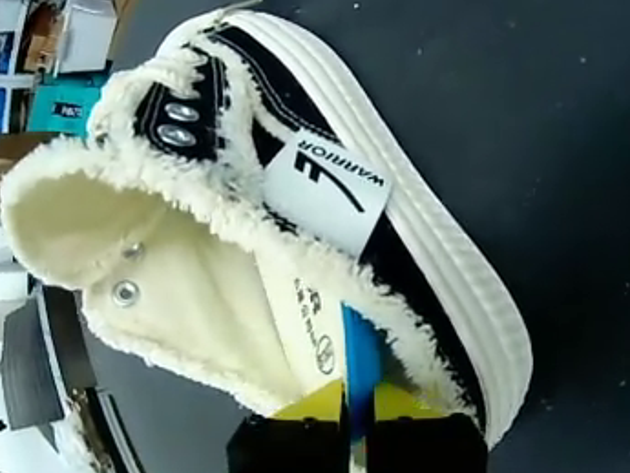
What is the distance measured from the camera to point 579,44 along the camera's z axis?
0.091 metres

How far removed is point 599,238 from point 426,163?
70 millimetres

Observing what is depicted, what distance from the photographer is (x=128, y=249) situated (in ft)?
0.455

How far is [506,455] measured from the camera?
11.6 cm

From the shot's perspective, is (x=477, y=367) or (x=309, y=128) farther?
(x=309, y=128)

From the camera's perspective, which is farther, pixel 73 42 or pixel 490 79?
pixel 73 42

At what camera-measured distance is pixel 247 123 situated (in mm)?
118

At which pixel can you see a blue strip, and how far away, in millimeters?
(362, 353), 95 millimeters

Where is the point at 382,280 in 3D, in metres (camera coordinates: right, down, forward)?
(0.017, 0.011, 0.093)

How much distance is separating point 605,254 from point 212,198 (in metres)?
0.113

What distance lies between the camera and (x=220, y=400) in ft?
0.866

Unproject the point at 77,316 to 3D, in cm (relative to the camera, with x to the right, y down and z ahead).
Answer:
(-124.0, 41.2, 169.0)

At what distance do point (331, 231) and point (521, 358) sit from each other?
0.234 ft

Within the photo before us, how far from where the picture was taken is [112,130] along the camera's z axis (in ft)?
0.281

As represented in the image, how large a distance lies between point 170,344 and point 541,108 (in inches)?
6.02

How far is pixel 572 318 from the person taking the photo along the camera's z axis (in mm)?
102

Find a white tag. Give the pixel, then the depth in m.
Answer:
[331,189], 0.107 m

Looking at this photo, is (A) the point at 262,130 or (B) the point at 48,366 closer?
(A) the point at 262,130

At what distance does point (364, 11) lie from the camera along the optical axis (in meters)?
0.153
